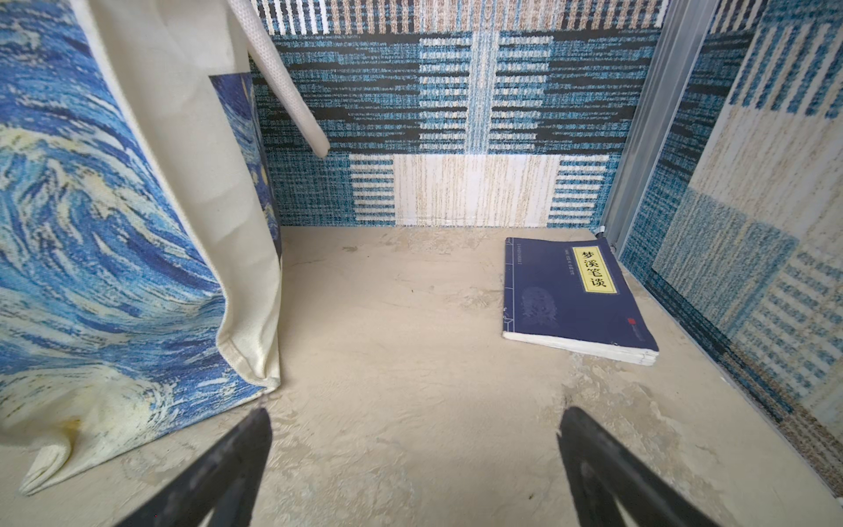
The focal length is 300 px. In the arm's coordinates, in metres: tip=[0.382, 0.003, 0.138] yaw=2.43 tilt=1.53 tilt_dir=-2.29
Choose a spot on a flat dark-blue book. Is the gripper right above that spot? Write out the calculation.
Flat dark-blue book: at (575, 297)
Spot straight below the gripper: below the image
Gap right in the image: about 0.169 m
Gap up in the image: about 0.204 m
Image right, in the arm's axes = (cos(yaw), sin(yaw)) = (cos(2.43), sin(2.43)) = (-0.757, 0.653)
Image up, in the arm's axes = (-sin(yaw), cos(yaw)) = (-0.653, -0.757)
Move = gap right * image right + gap up * image up = 0.169 * (-0.757, 0.653) + 0.204 * (-0.653, -0.757) = (-0.261, -0.044) m
Target = tip + move = (0.382, 0.003) + (-0.261, -0.044) = (0.121, -0.041) m
Length of the move = sqrt((-0.261)^2 + (-0.044)^2) = 0.265 m
Lined up (within 0.02 m)? 0.265 >= 0.02, so no
